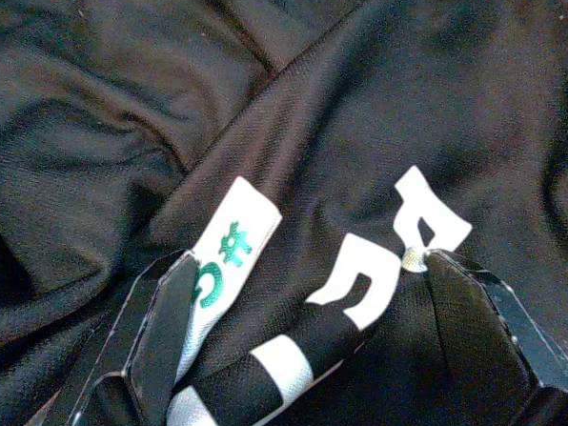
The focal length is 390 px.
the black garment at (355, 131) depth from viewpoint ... 4.7 inches
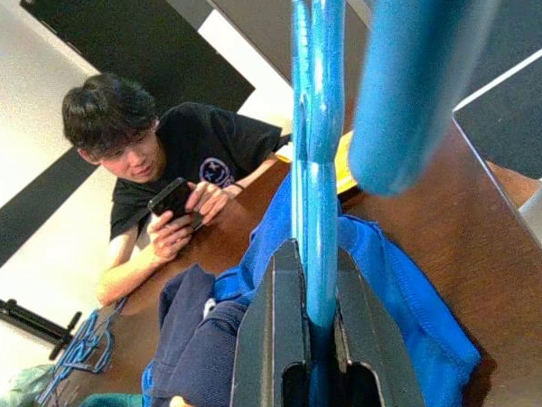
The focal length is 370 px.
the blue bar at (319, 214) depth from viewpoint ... 2.8 inches
